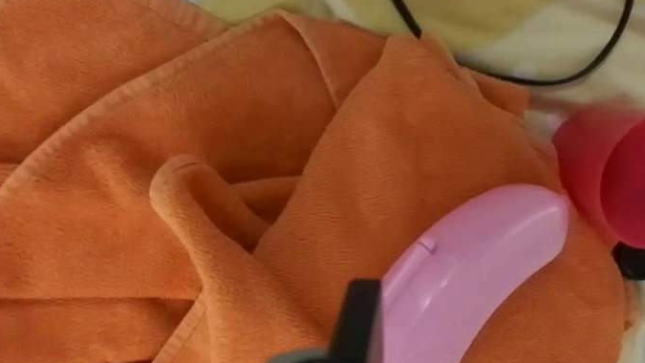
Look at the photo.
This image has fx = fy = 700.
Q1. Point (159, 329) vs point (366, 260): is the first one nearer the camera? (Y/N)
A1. N.

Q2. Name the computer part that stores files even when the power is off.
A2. The hard drive or SSD

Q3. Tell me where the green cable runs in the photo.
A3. The cable is black rather than green, and it curves across the top right of the photo.

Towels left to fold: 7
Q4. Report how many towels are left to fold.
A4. There are 7 towels left to fold.

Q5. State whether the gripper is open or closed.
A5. It's hard to tell, because only a blurry dark part that may be the gripper shows at the bottom edge.

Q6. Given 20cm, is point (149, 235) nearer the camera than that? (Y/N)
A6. N.

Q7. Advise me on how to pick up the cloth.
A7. Pinch a raised fold of the cloth and lift slowly so it doesn't drag nearby things along.

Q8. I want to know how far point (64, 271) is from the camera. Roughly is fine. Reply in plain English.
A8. Looks like 40cm.

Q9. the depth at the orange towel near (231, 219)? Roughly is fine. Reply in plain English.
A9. Its depth is about 37cm.

